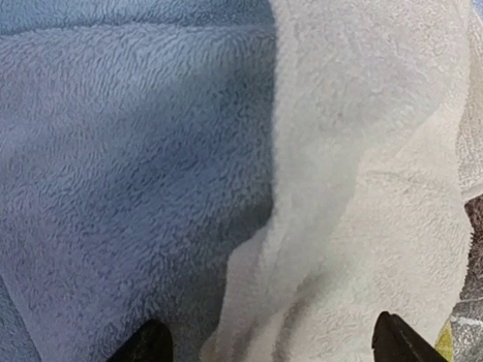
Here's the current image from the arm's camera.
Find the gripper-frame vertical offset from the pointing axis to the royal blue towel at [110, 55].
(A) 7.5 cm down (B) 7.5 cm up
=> B
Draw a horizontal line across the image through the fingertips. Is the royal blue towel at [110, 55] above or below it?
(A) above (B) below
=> A
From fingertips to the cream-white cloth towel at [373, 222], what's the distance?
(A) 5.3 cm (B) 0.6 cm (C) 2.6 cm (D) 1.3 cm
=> A
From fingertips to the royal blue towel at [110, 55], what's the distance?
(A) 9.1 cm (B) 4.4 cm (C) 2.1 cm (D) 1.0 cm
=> A
